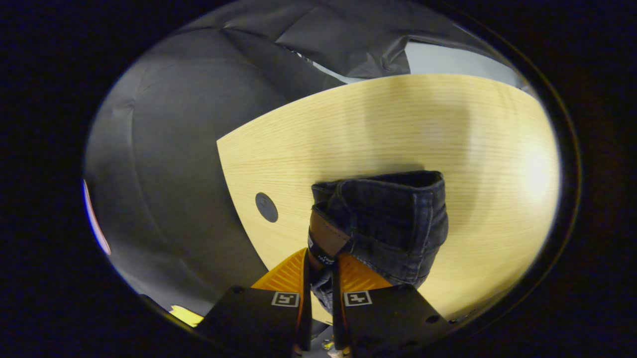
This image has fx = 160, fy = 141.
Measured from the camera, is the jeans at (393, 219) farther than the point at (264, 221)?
no
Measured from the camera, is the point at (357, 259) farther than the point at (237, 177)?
no
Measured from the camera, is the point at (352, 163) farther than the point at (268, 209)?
no
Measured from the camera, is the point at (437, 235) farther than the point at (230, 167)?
no
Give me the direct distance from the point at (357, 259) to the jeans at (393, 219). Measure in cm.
4.7
